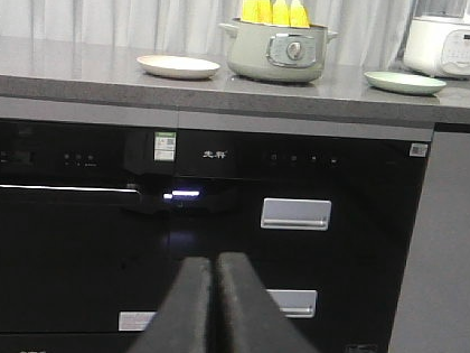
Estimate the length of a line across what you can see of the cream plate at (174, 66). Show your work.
True span ≈ 17.5 cm
Edges: (141, 64), (218, 70)
Apparent span = sqrt((218 - 141)^2 + (70 - 64)^2) = 77 px
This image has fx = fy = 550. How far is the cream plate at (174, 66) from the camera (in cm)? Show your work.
Depth = focal length * true span / apparent span = 550 * 17.5 / 77 = 125.0 cm
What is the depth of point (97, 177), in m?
1.196
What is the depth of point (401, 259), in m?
1.369
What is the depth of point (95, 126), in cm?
116.1
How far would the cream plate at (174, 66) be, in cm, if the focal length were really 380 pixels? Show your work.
Depth = focal length * true span / apparent span = 380 * 17.5 / 77 = 86.4 cm
